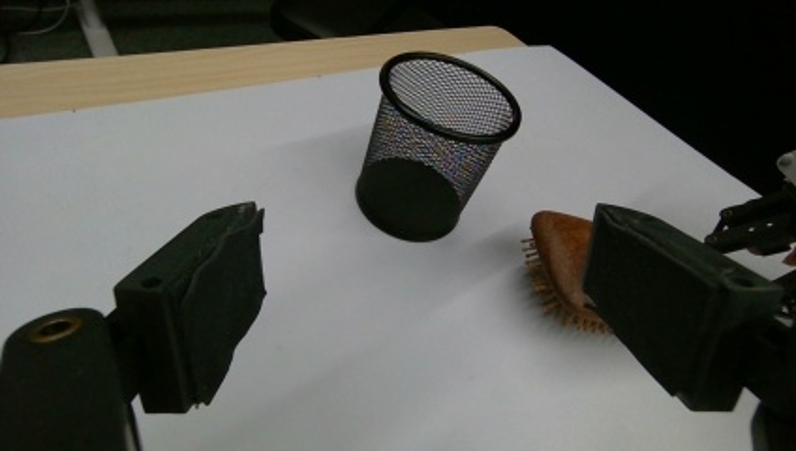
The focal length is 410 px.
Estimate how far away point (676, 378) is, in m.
0.075
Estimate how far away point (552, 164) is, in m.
0.407
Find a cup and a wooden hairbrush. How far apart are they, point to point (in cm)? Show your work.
Cup: at (443, 156), depth ~ 23.5 cm
Wooden hairbrush: at (556, 245), depth ~ 27.2 cm
Gap across the image ~ 9.5 cm
Depth gap = 27.2 - 23.5 = 3.7 cm
Total distance = sqrt(gap across the image**2 + depth gap**2) = sqrt(9.5**2 + 3.7**2) = 10.2 cm
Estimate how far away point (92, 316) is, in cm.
6.4
